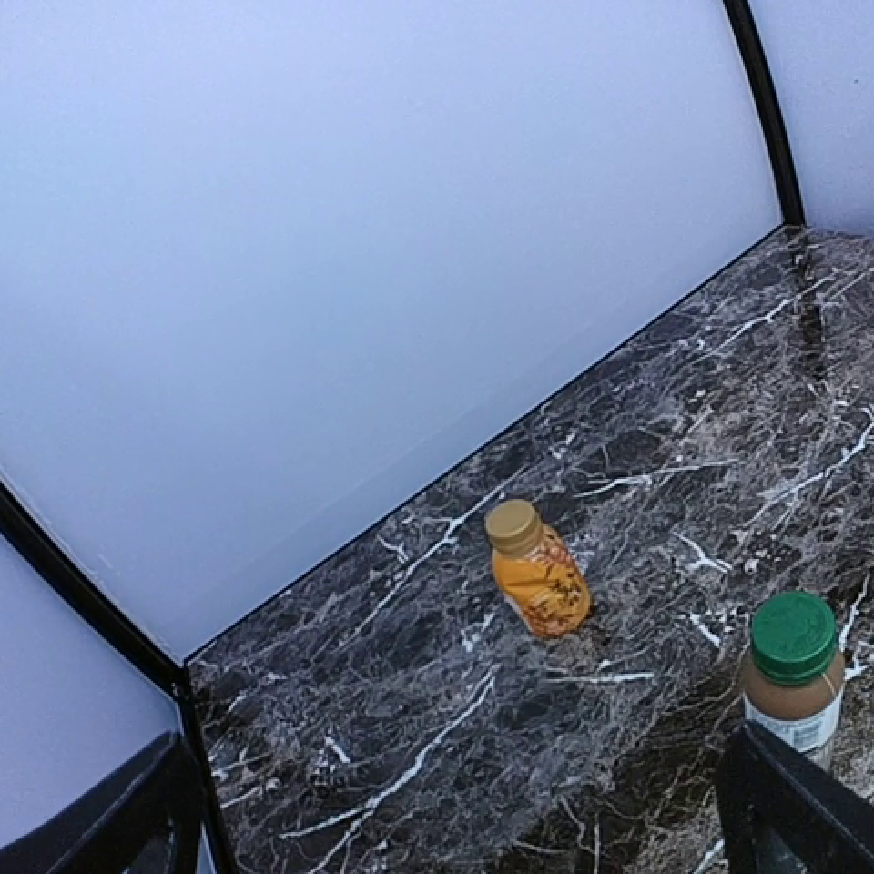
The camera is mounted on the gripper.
Q: If the small bottle seen at (538, 574) were pushed sideways until it fit snugly against the cap seen at (792, 629), which way would it travel in the photo, right or left?
A: right
Q: If the cap seen at (792, 629) started tipping sideways toward the small bottle seen at (538, 574), which side of the cap seen at (792, 629), right or left as the camera sees it, would need a brace?
A: left
Q: Which wording, closer to or farther from, turns 'the small bottle seen at (538, 574) is ___ the lens than the cap seen at (792, 629)' into an incorrect statement?
A: closer to
